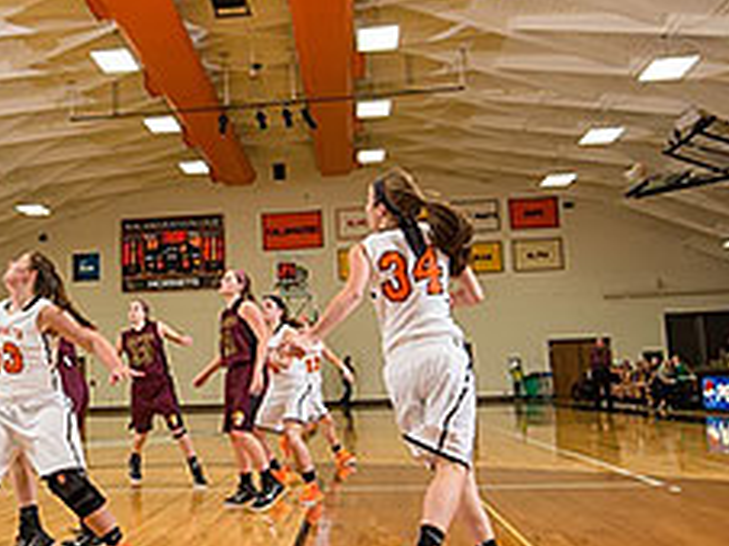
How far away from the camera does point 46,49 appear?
14489mm

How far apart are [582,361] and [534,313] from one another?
1.87m

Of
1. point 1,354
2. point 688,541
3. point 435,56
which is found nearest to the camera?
point 1,354

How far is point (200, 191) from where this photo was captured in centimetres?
2649

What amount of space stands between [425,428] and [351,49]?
444 inches

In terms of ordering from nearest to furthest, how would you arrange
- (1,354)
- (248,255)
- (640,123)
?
(1,354), (640,123), (248,255)

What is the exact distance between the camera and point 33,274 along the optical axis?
14.1ft

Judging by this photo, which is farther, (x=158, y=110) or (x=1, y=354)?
(x=158, y=110)

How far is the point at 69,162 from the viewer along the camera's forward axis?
841 inches

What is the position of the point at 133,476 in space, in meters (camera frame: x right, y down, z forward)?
(-2.25, 1.97, 8.68)

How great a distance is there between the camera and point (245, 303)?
6763 millimetres

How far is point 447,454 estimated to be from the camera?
3696 mm

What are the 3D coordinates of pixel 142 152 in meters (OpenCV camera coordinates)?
(-5.41, -2.91, 21.74)

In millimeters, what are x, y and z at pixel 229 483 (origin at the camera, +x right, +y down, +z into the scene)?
(-1305, 1979, 8623)

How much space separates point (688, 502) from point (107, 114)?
13.9 m

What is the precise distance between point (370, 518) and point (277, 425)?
49.7 inches

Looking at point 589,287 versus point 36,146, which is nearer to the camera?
point 36,146

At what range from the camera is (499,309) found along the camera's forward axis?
27.3 m

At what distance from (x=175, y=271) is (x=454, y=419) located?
23104 mm

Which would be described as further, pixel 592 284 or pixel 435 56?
pixel 592 284

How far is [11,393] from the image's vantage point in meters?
4.09

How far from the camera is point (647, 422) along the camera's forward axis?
17.4 m

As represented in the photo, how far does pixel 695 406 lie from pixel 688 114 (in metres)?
5.96
